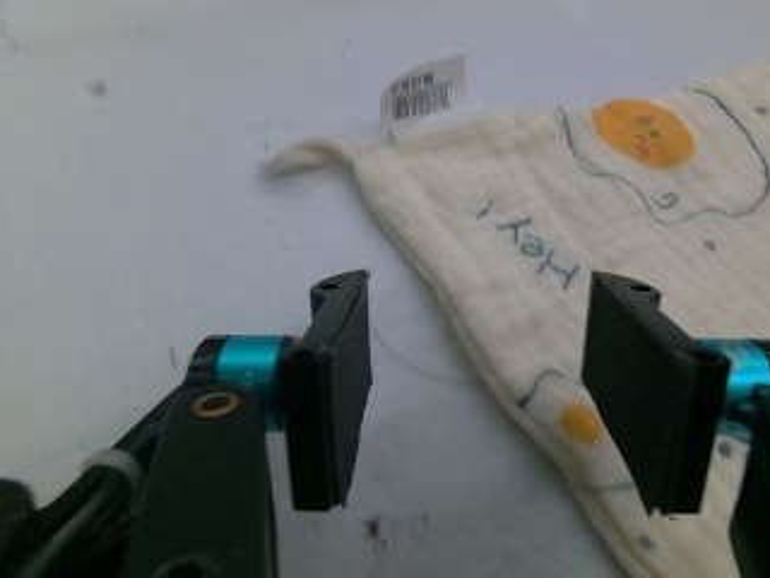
If a curtain were drawn across the photo starting from the left edge, would the cloth near x=742, y=189 be hidden before the centre is?
Answer:
no
If this photo were printed on thin paper and viewed from the printed side, on which side would the cloth near x=742, y=189 be: right or left?
Answer:
right
